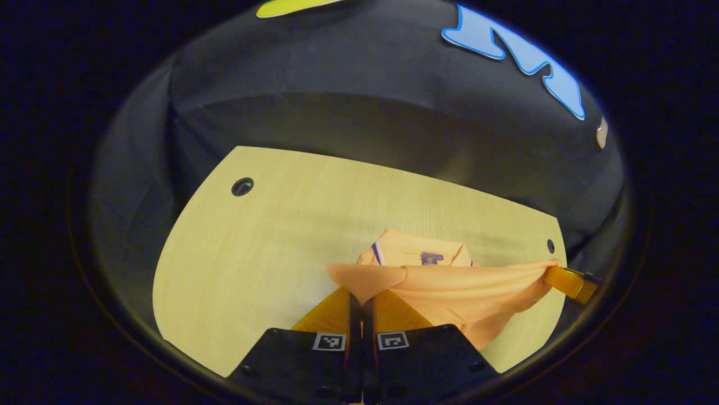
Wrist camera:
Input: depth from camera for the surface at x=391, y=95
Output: The depth is 235 millimetres.
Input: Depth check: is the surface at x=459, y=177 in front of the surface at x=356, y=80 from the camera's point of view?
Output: No
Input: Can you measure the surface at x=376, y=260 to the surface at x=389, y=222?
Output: Just about 76 millimetres.
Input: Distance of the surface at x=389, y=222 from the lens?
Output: Roughly 286 millimetres.
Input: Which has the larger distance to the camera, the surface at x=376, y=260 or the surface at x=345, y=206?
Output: I think the surface at x=345, y=206.
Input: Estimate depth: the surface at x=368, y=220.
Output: It's 282 millimetres away.
